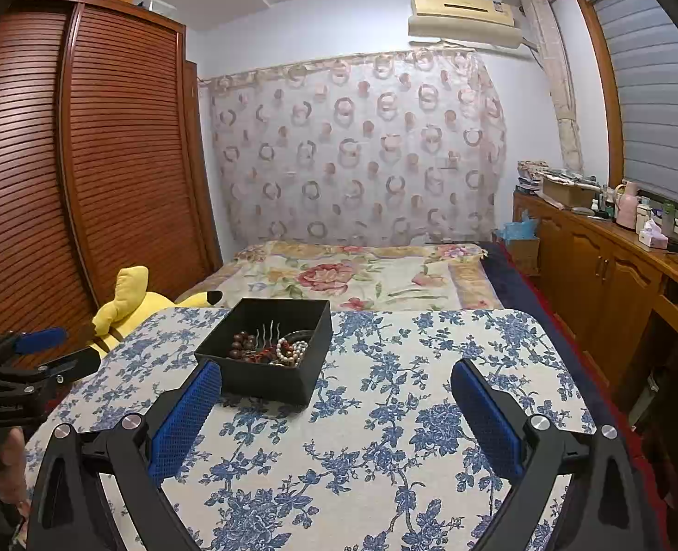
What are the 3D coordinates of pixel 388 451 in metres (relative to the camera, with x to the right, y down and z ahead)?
(0.044, 0.154, 0.213)

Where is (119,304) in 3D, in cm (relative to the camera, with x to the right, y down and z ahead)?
(-57.6, 7.3, 58.4)

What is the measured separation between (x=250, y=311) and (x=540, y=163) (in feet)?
7.76

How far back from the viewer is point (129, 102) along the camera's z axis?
0.76 metres

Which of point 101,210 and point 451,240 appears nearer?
point 101,210

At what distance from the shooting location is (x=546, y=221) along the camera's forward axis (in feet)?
4.73

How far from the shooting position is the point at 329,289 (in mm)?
1136

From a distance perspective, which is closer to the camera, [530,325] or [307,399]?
[307,399]

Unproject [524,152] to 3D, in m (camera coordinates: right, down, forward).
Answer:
(1.457, -0.975, 1.746)

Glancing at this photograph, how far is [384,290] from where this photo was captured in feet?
3.63

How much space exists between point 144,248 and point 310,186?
141.1 centimetres

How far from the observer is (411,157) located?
6.344 feet

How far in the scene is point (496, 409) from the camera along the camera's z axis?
7.1 cm

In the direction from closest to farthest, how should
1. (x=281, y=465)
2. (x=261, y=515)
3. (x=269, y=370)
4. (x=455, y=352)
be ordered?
1. (x=261, y=515)
2. (x=281, y=465)
3. (x=269, y=370)
4. (x=455, y=352)

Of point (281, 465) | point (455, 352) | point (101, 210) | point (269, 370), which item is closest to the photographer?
point (281, 465)

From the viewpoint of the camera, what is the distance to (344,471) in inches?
7.87

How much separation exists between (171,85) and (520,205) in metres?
2.36

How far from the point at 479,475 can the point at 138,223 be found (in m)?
1.25

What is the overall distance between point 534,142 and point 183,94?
94.52 inches

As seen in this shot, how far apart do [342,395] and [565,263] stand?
1.61 metres

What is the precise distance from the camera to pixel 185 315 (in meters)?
0.47

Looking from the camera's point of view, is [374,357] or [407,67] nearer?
[374,357]

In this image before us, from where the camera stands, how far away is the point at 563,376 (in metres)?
0.24
